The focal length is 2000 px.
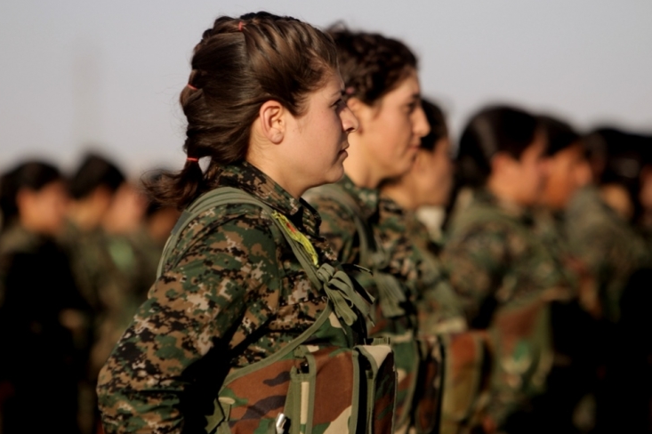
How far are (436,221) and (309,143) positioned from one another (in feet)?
41.6

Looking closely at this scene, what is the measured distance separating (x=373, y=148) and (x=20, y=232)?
7.81 metres

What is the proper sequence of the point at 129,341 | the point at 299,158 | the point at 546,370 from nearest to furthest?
the point at 129,341
the point at 299,158
the point at 546,370

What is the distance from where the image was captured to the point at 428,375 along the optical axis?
752cm

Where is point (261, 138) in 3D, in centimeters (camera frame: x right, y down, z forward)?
(-16, -20, 507)

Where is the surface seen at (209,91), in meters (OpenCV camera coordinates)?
(-0.29, -0.31, 4.96)

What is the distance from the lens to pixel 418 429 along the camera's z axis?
7.38m

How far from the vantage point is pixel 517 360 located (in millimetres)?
10780

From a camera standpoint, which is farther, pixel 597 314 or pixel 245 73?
pixel 597 314

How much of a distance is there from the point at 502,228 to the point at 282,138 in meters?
6.18

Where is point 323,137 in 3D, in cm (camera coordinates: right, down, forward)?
(-1, -20, 508)

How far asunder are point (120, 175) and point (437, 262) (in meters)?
11.6

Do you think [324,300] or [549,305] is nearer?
[324,300]

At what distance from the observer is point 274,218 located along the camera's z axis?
4742mm

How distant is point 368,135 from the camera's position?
26.2ft

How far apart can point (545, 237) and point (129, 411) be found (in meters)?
8.39

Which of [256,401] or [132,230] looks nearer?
[256,401]

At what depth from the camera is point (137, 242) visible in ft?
72.9

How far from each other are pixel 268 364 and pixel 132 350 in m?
0.50

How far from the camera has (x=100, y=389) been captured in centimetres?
432

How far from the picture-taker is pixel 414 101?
322 inches

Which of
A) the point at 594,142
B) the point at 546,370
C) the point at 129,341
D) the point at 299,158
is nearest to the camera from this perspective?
the point at 129,341

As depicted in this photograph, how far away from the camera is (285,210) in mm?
5020
